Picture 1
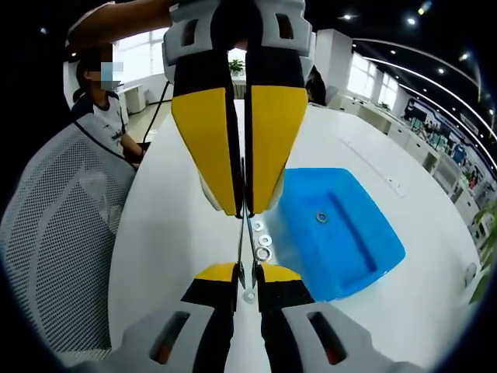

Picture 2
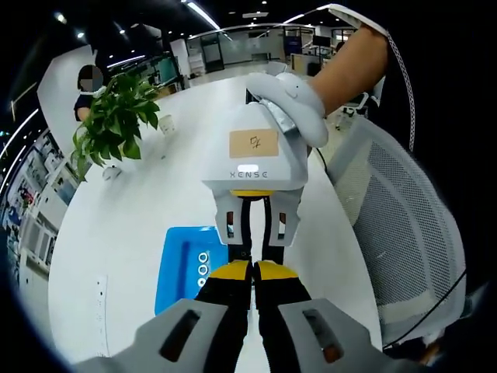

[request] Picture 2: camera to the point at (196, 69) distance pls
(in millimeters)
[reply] ~4842 mm
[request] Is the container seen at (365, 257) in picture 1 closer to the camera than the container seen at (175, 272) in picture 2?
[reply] Yes
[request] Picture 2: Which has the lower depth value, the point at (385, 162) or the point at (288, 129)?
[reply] The point at (288, 129)
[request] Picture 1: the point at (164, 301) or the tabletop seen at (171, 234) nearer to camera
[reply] The point at (164, 301)
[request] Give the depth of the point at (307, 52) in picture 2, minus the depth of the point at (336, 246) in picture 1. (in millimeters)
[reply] 3366 mm
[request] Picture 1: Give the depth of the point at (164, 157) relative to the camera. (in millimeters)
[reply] ~307 mm
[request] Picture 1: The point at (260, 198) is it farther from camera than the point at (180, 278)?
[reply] No
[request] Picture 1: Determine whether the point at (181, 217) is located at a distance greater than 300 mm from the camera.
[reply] No
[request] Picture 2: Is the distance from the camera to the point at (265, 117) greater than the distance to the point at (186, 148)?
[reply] No
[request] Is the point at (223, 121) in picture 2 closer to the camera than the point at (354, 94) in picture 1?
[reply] Yes
